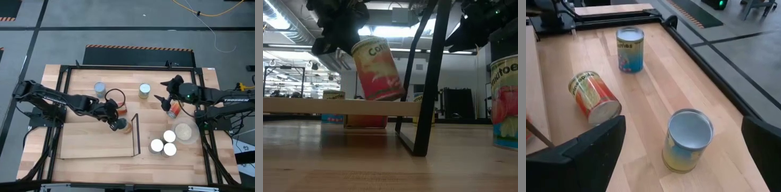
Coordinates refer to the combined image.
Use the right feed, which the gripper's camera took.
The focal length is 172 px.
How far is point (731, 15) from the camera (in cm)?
320.3
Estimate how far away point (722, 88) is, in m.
0.45
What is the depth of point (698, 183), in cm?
29.1
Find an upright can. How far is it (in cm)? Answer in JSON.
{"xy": [688, 139], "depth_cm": 24.3}
